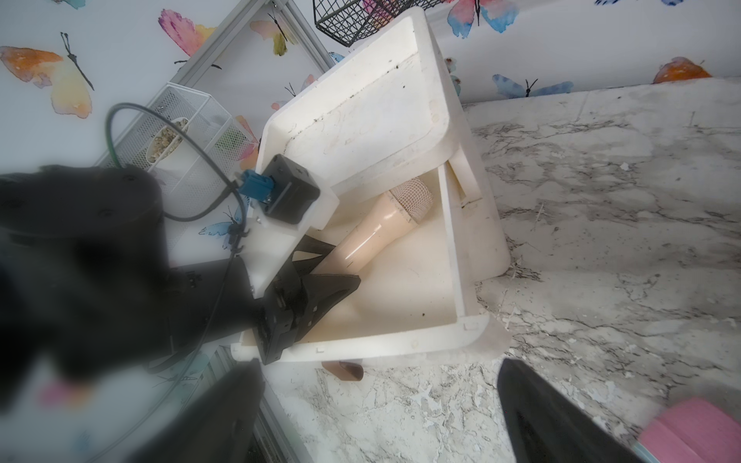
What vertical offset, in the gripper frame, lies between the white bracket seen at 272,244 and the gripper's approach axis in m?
0.003 meters up
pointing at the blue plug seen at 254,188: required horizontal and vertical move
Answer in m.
0.069 meters left / 0.041 meters up
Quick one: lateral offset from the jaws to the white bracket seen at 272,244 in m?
0.067 meters left
